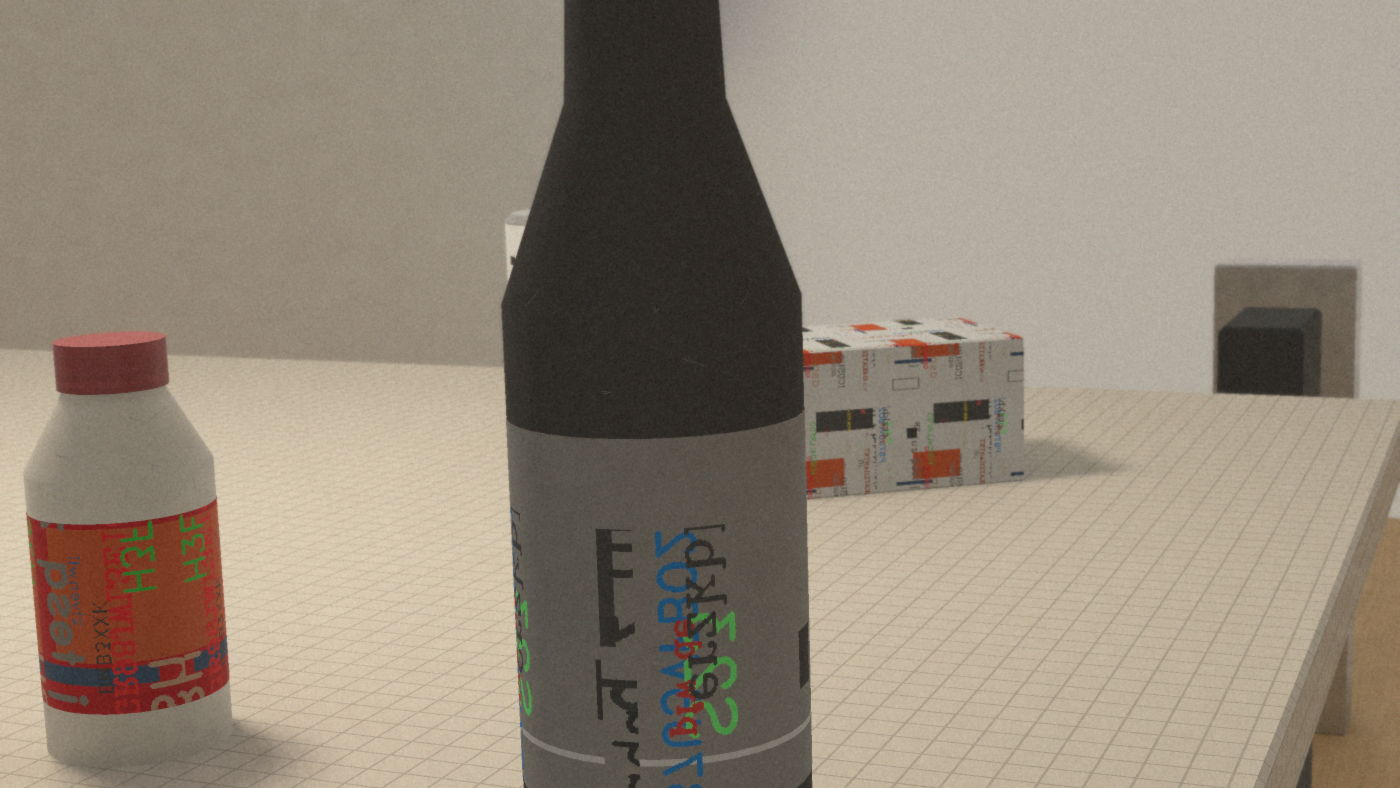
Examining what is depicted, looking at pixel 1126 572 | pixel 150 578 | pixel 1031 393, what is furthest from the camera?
pixel 1031 393

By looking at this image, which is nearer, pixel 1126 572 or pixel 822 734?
pixel 822 734

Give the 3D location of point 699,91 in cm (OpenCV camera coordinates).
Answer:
(0.0, -5.8, 37.9)

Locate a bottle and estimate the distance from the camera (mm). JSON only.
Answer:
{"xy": [125, 562], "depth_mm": 531}

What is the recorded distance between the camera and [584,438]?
375 mm

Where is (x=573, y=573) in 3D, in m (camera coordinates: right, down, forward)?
(-0.024, 0.034, 0.381)

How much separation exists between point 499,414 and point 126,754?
1.767 ft

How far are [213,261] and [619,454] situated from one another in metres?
4.235

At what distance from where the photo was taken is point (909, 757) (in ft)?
1.736

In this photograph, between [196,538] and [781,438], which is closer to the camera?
[781,438]

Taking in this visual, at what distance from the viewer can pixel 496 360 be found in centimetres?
534.7

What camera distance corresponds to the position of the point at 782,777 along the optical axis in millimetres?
394

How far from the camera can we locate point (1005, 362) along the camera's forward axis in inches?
33.59

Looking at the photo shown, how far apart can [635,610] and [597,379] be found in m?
0.045

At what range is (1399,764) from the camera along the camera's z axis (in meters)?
3.131

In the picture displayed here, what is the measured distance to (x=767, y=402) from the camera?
0.380 meters

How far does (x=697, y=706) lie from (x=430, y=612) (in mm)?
317

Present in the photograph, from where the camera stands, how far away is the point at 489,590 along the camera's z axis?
71.0cm
